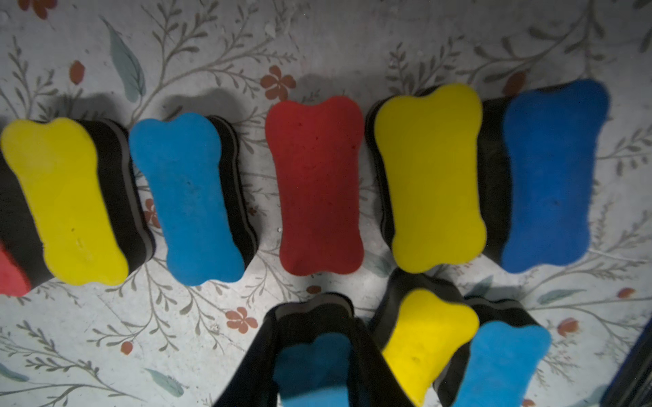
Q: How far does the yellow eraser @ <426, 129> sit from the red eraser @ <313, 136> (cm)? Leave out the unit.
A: 4
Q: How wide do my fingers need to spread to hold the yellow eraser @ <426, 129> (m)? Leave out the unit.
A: 0.03
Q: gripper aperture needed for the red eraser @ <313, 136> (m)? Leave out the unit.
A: 0.03
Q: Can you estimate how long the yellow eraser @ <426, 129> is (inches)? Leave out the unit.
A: 3
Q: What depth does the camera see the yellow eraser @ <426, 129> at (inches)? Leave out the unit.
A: 3
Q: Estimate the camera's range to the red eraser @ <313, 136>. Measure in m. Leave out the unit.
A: 0.09
